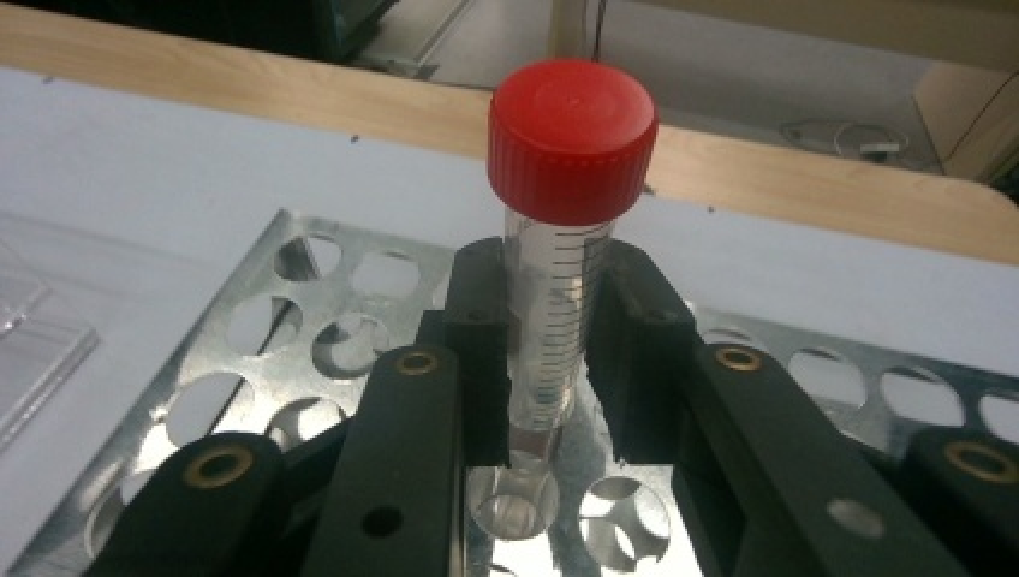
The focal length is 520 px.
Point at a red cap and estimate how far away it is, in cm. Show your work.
Location: (570, 114)
Opposite edges: (489, 143), (652, 143)
Size in the image = 652 - 489 = 163 px
Physical size: about 1.8 cm
Depth = focal length * physical size / size in the image = 520 * 1.8 / 163 = 5.7 cm
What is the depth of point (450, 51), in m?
1.779
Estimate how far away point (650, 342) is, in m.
0.074
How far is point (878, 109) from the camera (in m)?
1.705
